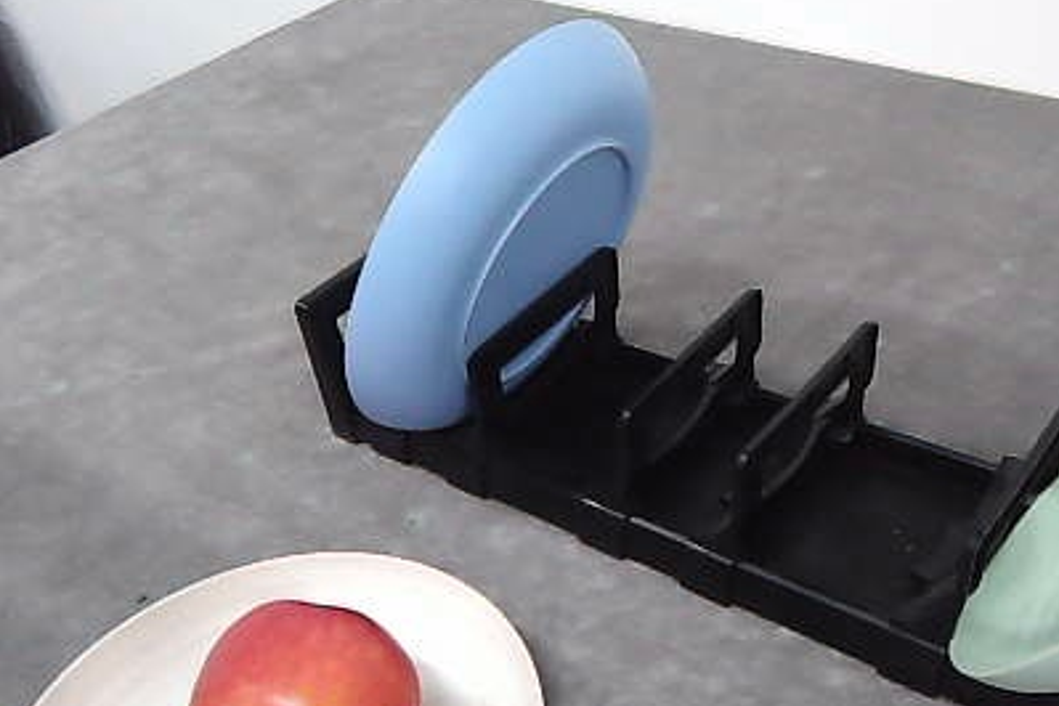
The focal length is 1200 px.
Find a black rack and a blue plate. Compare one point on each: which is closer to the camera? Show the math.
Black rack: pixel (794, 510), depth ≈ 51.6 cm
Blue plate: pixel (524, 184), depth ≈ 46.2 cm
Depths: 46.2 < 51.6
Answer: blue plate
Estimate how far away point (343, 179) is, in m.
0.81
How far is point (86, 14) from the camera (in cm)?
149.2
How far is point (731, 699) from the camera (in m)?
0.46
